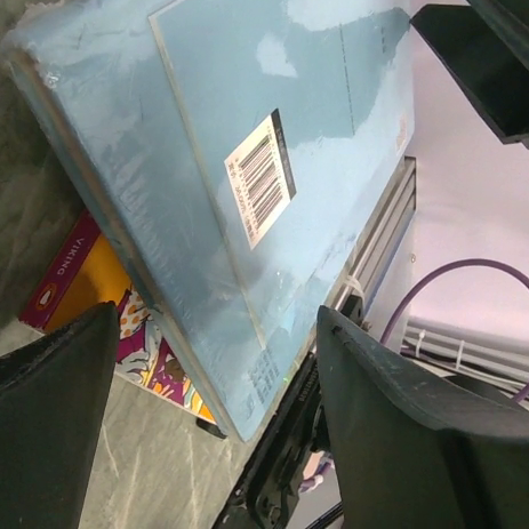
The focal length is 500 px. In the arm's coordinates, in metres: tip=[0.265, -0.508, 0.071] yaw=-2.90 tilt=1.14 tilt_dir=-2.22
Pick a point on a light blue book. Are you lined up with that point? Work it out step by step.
Light blue book: at (218, 89)
Where the gripper would land if lowered straight down: (215, 315)
Gap right in the picture: about -0.001 m
Gap up in the picture: about 0.064 m
Picture right, in the arm's axes = (cos(yaw), sin(yaw)) = (cos(-2.90), sin(-2.90)) = (-0.971, -0.239)
Picture up, in the arm's axes = (-sin(yaw), cos(yaw)) = (0.239, -0.971)
Move = gap right * picture right + gap up * picture up = -0.001 * (-0.971, -0.239) + 0.064 * (0.239, -0.971) = (0.016, -0.062) m
New position = tip + move = (0.265, -0.508) + (0.016, -0.062) = (0.281, -0.570) m
Length of the move = sqrt(0.016^2 + (-0.062)^2) = 0.064 m
Lined up (within 0.02 m)? 0.064 >= 0.02, so no
